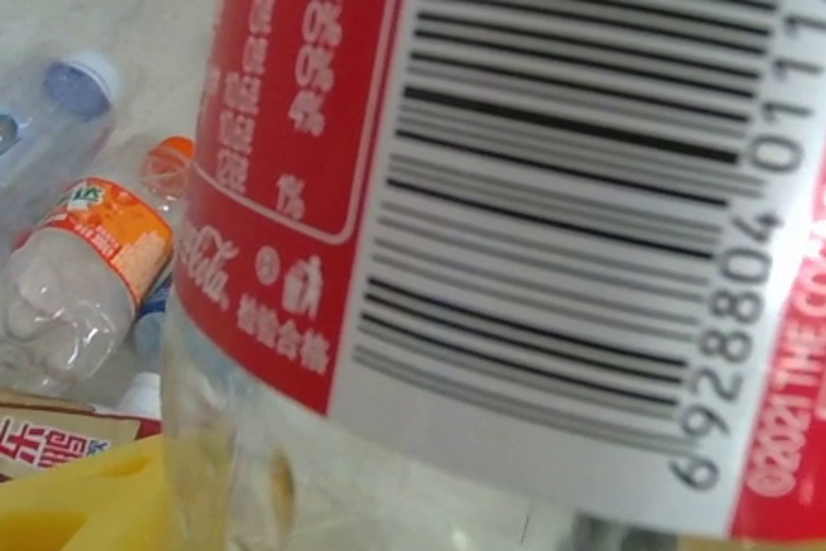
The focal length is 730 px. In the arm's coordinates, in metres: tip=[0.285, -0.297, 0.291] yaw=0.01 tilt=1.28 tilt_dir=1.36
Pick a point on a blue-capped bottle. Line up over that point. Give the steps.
Blue-capped bottle: at (8, 126)
Spot straight below the gripper: (446, 467)
Gap right in the image ≈ -0.090 m
Gap up in the image ≈ 0.237 m
Image right, in the arm's axes = (cos(yaw), sin(yaw)) = (cos(0.01), sin(0.01)) = (1.000, 0.010)
Image up, in the arm's axes = (-sin(yaw), cos(yaw)) = (-0.010, 1.000)
Move = gap right × image right + gap up × image up = -0.090 × (1.000, 0.010) + 0.237 × (-0.010, 1.000) = (-0.092, 0.236) m
New position = tip + move = (0.285, -0.297) + (-0.092, 0.236) = (0.193, -0.061) m
Length of the move = √((-0.092)² + 0.236²) = 0.253 m
Lined up before moving (within 0.02 m)? 0.253 ≥ 0.02, so no
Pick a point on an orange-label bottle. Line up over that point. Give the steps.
Orange-label bottle: at (91, 256)
Spot straight below the gripper: (446, 467)
Gap right in the image ≈ -0.033 m
Gap up in the image ≈ 0.152 m
Image right, in the arm's axes = (cos(yaw), sin(yaw)) = (cos(0.01), sin(0.01)) = (1.000, 0.010)
Image up, in the arm's axes = (-sin(yaw), cos(yaw)) = (-0.010, 1.000)
Move = gap right × image right + gap up × image up = -0.033 × (1.000, 0.010) + 0.152 × (-0.010, 1.000) = (-0.035, 0.152) m
New position = tip + move = (0.285, -0.297) + (-0.035, 0.152) = (0.250, -0.145) m
Length of the move = √((-0.035)² + 0.152²) = 0.156 m
Lined up before moving (within 0.02 m)? 0.156 ≥ 0.02, so no
